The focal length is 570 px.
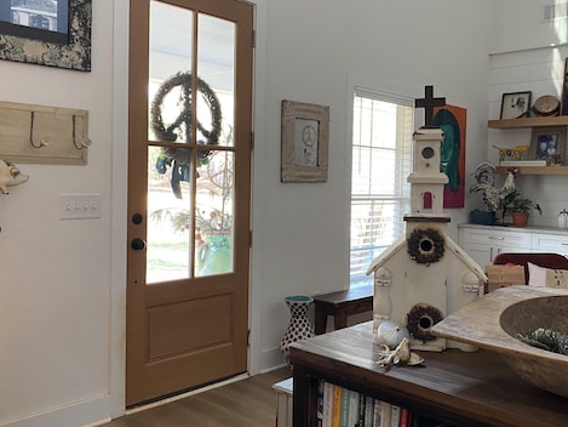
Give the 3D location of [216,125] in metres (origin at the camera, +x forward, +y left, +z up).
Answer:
(3.60, 0.43, 0.55)

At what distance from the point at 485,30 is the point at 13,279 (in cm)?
533

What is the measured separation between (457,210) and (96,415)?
4.17 meters

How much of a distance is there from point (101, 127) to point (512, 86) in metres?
4.74

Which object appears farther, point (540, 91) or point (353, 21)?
point (540, 91)

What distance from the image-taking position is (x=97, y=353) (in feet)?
10.2

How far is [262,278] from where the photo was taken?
389 cm

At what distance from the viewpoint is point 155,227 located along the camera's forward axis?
131 inches

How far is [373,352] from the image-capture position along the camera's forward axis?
53.1 inches

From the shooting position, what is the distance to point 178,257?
11.3ft

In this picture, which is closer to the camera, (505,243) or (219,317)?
(219,317)

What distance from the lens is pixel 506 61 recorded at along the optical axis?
6.17 metres

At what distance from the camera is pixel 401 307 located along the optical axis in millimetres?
1433

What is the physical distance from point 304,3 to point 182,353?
8.35ft

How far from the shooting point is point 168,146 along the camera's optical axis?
3.35 meters

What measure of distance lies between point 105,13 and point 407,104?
2.94m

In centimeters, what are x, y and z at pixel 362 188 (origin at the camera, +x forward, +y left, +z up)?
(481, -67, 21)

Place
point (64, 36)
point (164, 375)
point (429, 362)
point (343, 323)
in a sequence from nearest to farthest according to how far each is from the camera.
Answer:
point (429, 362) → point (64, 36) → point (164, 375) → point (343, 323)

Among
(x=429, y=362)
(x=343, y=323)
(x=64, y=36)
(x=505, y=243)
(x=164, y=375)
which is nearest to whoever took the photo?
(x=429, y=362)

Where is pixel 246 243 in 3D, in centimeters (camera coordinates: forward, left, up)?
(379, 25, -20)

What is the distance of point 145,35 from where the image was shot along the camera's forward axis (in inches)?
126

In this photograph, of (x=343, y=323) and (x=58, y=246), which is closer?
(x=58, y=246)

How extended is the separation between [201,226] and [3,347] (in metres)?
1.27
